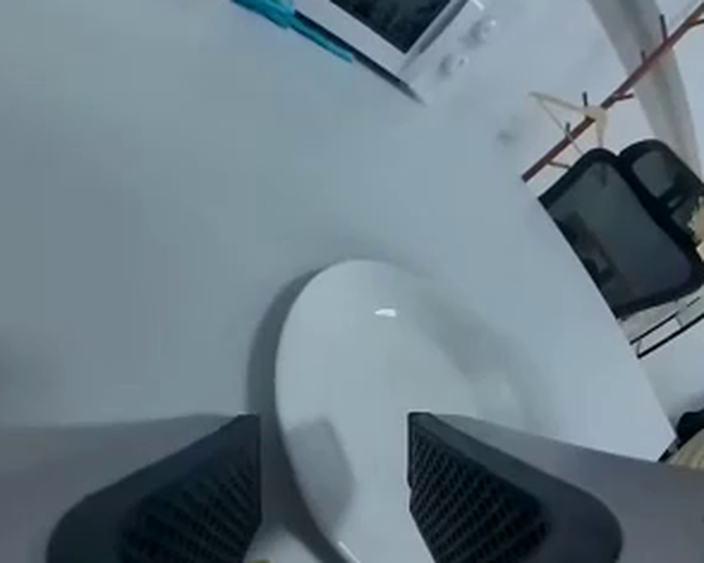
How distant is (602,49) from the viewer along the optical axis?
40.94 inches

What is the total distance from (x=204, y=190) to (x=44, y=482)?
0.414 feet

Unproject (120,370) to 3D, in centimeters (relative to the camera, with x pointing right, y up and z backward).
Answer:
(-6.5, -2.7, -9.1)

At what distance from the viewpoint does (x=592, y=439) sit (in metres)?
0.258

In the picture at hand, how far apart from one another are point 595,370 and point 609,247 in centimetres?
76.9

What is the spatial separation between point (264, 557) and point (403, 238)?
198 millimetres

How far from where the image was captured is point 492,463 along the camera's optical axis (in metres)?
0.070

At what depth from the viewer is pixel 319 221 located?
19.4 cm

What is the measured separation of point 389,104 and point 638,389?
55.3 cm

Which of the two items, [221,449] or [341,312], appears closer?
[221,449]

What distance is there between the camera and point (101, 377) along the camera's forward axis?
0.087 m

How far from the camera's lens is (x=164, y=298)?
112mm

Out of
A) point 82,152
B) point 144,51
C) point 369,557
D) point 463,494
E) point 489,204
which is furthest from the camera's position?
point 489,204

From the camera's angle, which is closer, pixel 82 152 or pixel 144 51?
pixel 82 152

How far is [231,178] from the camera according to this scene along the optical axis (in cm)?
16.8

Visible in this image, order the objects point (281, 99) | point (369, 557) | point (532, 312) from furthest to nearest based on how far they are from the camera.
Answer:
point (532, 312) → point (281, 99) → point (369, 557)

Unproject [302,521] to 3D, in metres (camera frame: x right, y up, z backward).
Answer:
(-0.014, -0.072, -0.099)

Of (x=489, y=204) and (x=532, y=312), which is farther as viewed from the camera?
(x=489, y=204)

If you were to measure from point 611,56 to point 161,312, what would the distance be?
1.672 m

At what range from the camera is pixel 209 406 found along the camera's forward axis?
0.103 m

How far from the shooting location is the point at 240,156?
183 millimetres

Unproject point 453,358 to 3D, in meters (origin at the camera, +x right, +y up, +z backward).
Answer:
(0.055, -0.042, -0.193)

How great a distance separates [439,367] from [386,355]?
38 millimetres
